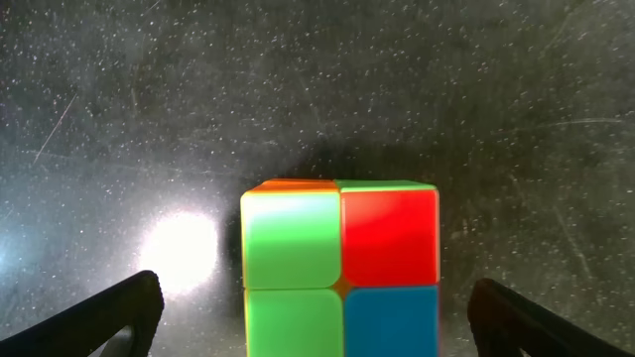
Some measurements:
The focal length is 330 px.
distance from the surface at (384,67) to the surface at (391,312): 9.4 centimeters
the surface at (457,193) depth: 13.5 centimeters
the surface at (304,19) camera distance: 13.2 centimeters
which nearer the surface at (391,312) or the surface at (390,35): the surface at (391,312)
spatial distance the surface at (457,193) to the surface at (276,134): 7.9 centimeters
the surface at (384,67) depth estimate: 13.3 centimeters
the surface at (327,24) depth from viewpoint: 13.2 centimeters
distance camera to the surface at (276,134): 13.4 centimeters
